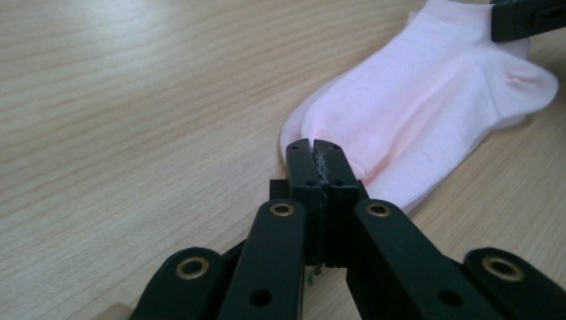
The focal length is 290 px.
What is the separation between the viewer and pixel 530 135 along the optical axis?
18.0 centimetres

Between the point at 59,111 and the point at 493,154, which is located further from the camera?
the point at 493,154

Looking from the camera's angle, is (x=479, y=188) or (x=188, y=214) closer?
(x=188, y=214)

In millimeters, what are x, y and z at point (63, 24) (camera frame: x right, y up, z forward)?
(-103, 63, 134)

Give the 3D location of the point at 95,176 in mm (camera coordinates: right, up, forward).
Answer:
(-69, -6, 106)

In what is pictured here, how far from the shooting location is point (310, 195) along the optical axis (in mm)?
81

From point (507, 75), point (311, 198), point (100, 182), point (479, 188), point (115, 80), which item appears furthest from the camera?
point (507, 75)

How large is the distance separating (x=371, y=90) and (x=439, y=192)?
0.060 metres

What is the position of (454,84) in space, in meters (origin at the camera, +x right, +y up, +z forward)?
(0.096, 0.042, 0.161)

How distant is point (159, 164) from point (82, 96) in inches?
1.79

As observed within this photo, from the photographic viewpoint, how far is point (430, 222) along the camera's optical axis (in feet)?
0.427

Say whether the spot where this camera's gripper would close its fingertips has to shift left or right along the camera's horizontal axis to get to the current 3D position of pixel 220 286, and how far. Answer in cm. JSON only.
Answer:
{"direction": "left", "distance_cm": 2.2}

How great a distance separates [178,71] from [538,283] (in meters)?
0.144

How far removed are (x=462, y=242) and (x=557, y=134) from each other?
0.125m

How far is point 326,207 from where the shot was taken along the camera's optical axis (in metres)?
0.083

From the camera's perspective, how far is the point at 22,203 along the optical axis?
96mm

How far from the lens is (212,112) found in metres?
0.131

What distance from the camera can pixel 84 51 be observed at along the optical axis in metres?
0.130

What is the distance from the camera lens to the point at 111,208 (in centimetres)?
10.2

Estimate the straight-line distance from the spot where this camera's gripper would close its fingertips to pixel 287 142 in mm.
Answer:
18

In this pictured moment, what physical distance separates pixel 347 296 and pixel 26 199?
117 millimetres

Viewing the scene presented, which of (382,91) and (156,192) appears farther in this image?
(382,91)

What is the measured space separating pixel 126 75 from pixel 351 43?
12.9 centimetres

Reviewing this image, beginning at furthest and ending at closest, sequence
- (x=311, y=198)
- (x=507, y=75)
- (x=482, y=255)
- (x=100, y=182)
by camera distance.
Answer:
1. (x=507, y=75)
2. (x=100, y=182)
3. (x=311, y=198)
4. (x=482, y=255)

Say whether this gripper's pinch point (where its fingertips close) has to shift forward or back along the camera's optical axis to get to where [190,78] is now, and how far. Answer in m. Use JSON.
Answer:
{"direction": "forward", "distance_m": 0.026}

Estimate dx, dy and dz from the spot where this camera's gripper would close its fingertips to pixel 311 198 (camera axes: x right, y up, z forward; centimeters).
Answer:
(-0.2, -0.9, -3.1)

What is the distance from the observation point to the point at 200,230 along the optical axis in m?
0.106
